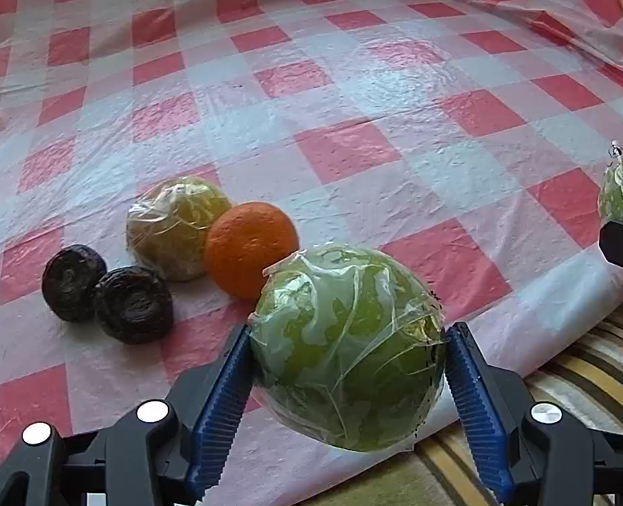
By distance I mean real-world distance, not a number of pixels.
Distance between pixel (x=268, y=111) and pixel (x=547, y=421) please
28.9 centimeters

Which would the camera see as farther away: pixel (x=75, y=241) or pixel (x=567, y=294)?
Pixel (x=75, y=241)

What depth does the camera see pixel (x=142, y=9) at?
43.2 centimeters

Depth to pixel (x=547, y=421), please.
6.6 centimeters

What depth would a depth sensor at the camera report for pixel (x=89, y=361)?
18.6 centimeters

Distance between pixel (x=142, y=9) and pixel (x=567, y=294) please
54.4 centimeters

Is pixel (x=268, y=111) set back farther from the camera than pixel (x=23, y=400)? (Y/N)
Y

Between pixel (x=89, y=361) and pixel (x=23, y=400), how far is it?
4.9 centimeters

